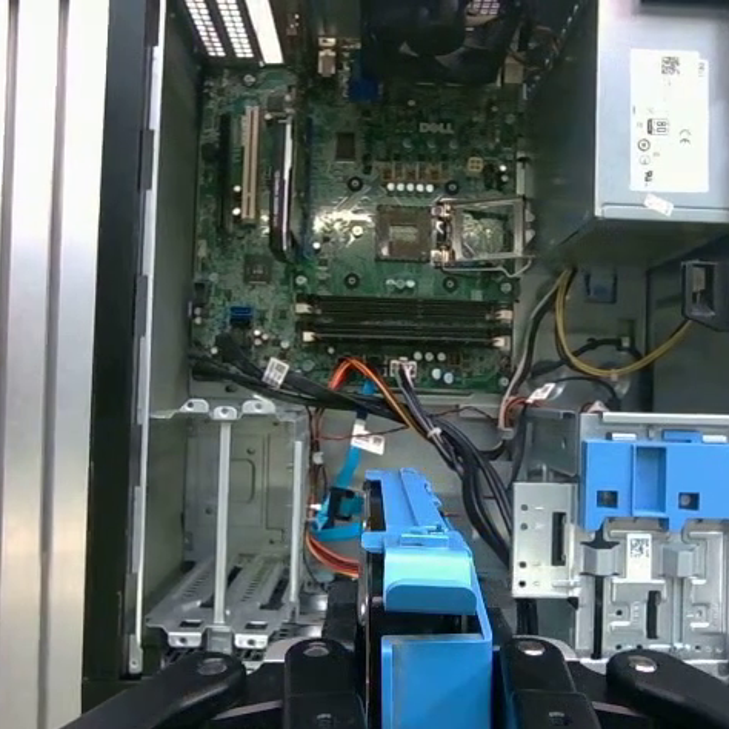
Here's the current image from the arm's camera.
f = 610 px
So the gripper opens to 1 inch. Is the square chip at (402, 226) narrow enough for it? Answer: No.
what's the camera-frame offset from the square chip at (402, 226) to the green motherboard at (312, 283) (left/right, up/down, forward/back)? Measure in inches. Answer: Left 2.7 inches, down 1.7 inches and back 0.0 inches.
